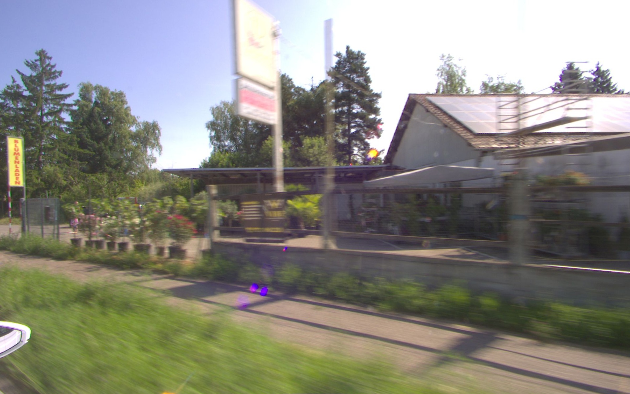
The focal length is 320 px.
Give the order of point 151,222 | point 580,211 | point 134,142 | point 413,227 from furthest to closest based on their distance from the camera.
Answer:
point 134,142
point 413,227
point 151,222
point 580,211

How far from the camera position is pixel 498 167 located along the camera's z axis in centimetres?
1351

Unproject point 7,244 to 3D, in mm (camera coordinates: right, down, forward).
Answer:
(-11867, 1540, 12420)

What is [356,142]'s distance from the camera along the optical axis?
41215 mm

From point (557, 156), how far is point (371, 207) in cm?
671

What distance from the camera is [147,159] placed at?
167 feet

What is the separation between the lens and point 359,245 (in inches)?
465

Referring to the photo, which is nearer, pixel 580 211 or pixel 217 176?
pixel 580 211

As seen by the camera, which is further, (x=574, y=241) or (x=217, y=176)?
(x=217, y=176)

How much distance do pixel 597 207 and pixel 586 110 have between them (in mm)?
2665

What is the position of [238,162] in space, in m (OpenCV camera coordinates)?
(-6.91, -3.53, 28.92)

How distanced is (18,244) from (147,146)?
42.8 m

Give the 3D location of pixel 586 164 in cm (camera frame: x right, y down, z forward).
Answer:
(775, -106, 919)

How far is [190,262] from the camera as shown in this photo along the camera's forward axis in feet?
26.6

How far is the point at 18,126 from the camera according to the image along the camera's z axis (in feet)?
108

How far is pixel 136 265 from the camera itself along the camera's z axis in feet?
26.7

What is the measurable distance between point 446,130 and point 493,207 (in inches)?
296

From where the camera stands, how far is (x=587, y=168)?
30.8 ft

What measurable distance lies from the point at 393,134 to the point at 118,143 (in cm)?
3823

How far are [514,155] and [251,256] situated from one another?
9.74 m

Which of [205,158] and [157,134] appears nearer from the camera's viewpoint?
[205,158]

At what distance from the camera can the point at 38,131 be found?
1267 inches

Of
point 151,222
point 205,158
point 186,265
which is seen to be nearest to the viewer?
point 186,265
